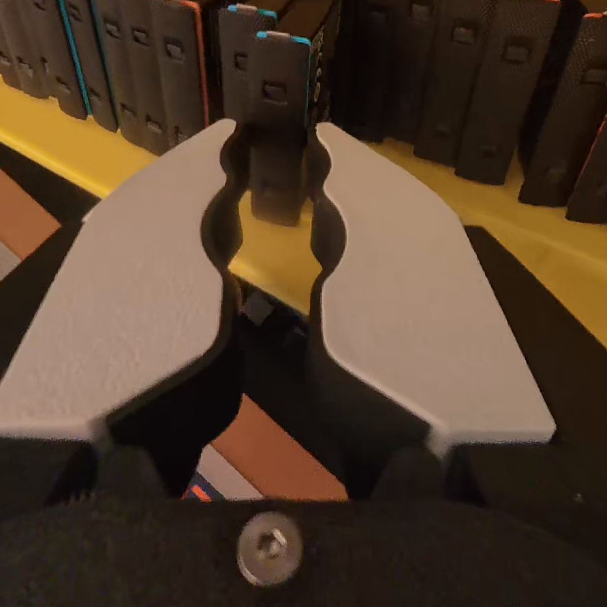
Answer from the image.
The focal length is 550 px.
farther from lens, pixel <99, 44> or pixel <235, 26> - Pixel <99, 44>
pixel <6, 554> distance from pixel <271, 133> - 10.4cm
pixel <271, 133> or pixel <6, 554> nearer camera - Pixel <6, 554>
